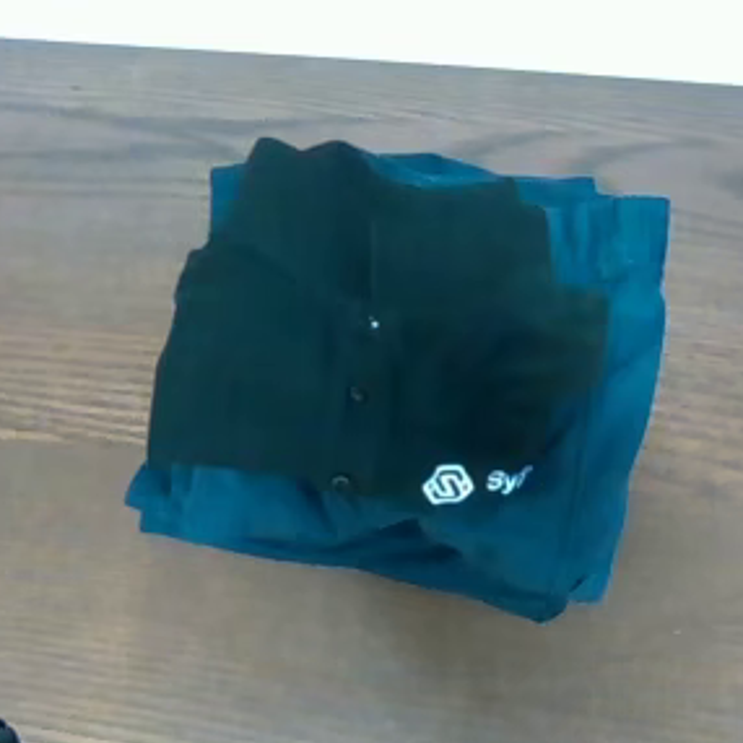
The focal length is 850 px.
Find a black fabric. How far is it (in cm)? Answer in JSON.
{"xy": [383, 341], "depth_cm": 41.5}
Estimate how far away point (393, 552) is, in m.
0.461
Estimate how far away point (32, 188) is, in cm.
60.4
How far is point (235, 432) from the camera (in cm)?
41.4
